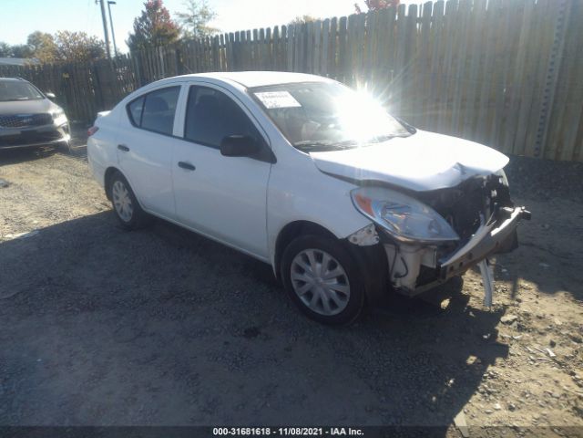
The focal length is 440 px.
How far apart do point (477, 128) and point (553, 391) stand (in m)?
5.09

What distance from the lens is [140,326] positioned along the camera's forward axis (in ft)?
11.0

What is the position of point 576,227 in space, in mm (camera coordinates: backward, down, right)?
(-4863, 96, 3174)

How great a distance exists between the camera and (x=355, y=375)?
2.78 meters

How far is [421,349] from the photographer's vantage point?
3.01 metres

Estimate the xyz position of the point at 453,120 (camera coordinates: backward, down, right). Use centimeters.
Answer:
(-708, -159, 263)

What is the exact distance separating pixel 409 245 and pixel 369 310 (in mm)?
571

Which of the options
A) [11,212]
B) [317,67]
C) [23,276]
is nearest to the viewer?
[23,276]

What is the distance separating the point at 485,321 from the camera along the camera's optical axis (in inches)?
129

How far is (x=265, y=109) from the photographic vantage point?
3.54m

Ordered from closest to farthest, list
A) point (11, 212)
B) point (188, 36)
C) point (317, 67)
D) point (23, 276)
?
point (23, 276) → point (11, 212) → point (317, 67) → point (188, 36)

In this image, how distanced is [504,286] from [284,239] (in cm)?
199

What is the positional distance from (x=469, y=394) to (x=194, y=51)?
37.0ft

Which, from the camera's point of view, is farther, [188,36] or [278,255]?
[188,36]

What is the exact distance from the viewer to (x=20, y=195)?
267 inches

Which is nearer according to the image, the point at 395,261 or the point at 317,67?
the point at 395,261

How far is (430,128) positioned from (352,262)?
5.29m

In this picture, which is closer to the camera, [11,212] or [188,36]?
[11,212]

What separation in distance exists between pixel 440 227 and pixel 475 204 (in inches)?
18.9

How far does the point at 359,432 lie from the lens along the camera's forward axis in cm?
238

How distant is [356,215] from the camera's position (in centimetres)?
280

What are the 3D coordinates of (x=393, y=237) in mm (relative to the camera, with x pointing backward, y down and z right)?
(-2734, 117, 637)

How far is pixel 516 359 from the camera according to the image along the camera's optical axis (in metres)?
2.89
